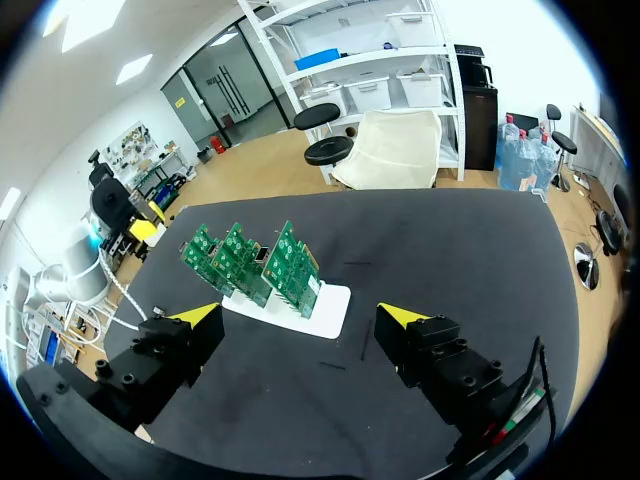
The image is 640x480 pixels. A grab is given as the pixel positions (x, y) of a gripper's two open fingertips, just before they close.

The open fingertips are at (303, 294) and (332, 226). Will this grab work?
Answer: No

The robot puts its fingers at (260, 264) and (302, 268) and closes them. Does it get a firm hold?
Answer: Yes

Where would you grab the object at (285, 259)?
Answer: [[267, 293], [301, 230]]

